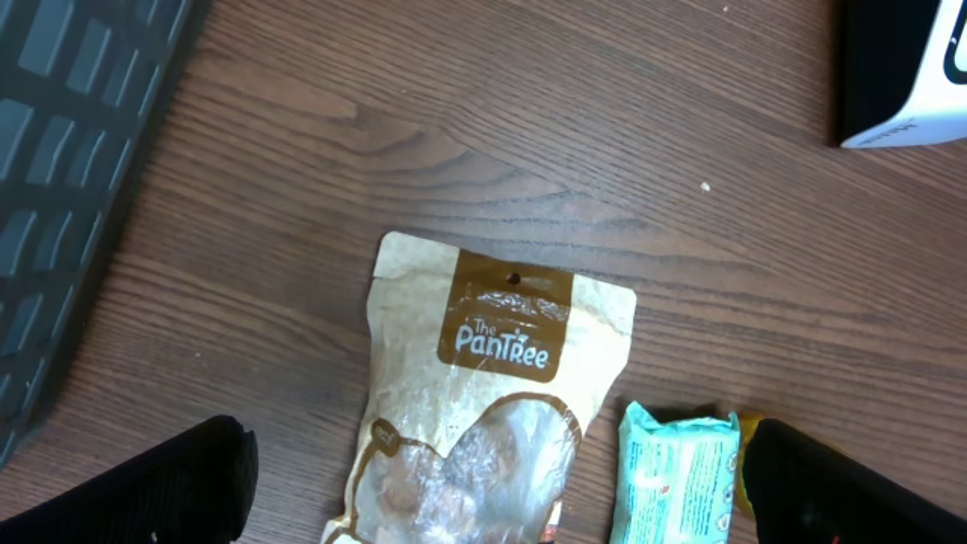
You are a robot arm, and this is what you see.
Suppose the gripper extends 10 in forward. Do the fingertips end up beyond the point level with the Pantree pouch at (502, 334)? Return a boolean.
true
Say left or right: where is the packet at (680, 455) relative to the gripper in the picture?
right
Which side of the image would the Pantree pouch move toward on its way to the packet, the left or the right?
right
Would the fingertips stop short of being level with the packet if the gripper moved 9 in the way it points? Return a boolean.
false
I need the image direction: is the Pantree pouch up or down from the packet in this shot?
up
